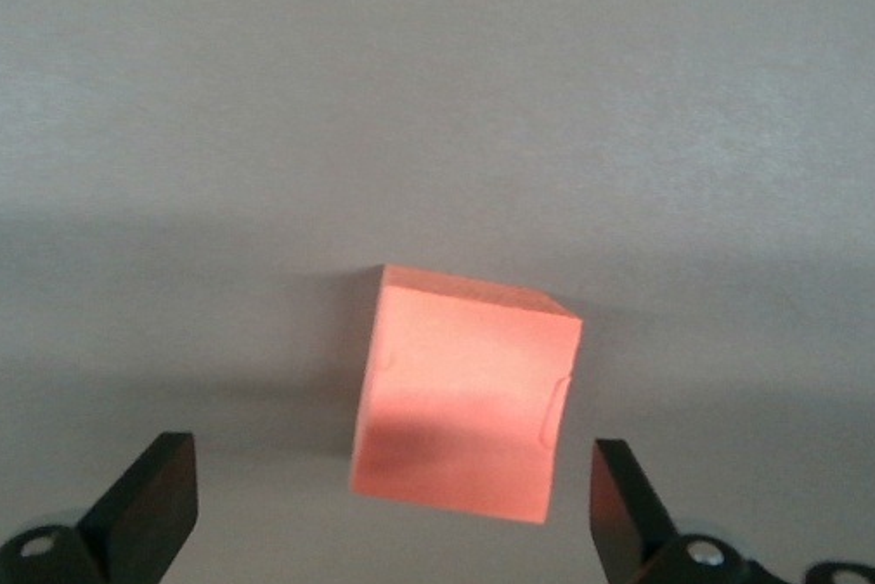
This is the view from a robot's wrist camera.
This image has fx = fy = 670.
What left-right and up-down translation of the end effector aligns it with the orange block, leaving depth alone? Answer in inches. 0.8in to the right, 0.9in up
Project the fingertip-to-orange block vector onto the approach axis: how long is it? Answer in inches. 1.1in
